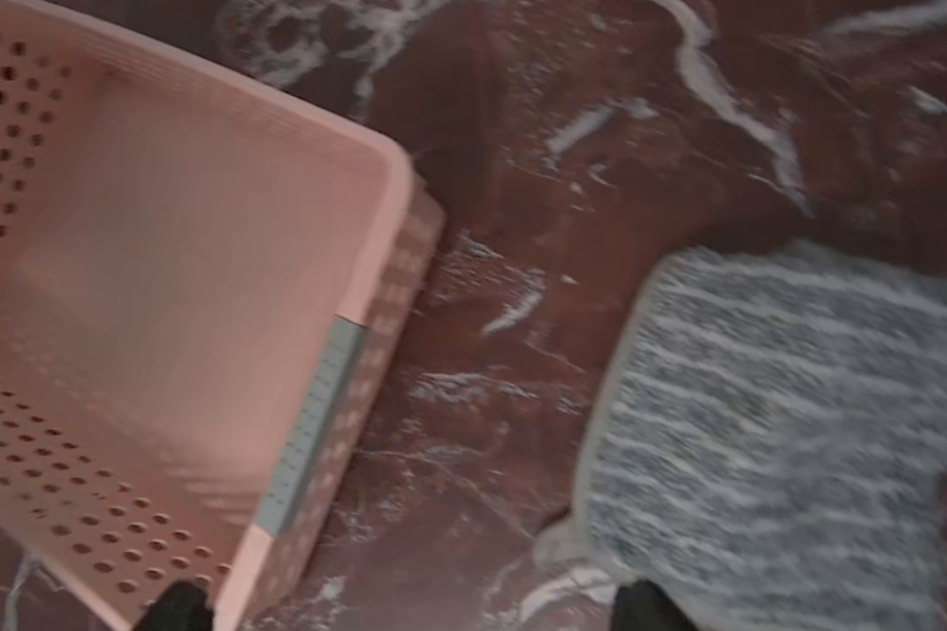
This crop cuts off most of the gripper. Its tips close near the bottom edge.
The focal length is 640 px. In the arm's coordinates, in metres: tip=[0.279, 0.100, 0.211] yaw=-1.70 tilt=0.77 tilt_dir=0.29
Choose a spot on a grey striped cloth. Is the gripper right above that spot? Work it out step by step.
Grey striped cloth: pixel (786, 436)
Spot straight below the gripper: (574, 481)
Gap right in the picture: about 0.074 m
Gap up in the picture: about 0.020 m
Picture right, in the arm's axes = (cos(yaw), sin(yaw)) = (cos(-1.70), sin(-1.70)) = (-0.129, -0.992)
Picture up, in the arm's axes = (-sin(yaw), cos(yaw)) = (0.992, -0.129)
Move = gap right * picture right + gap up * picture up = 0.074 * (-0.129, -0.992) + 0.020 * (0.992, -0.129) = (0.010, -0.076) m
Goal = tip + move = (0.279, 0.100) + (0.010, -0.076) = (0.289, 0.024) m
Distance to move = sqrt(0.010^2 + (-0.076)^2) = 0.077 m
Lined up (within 0.02 m)? 0.077 >= 0.02, so no
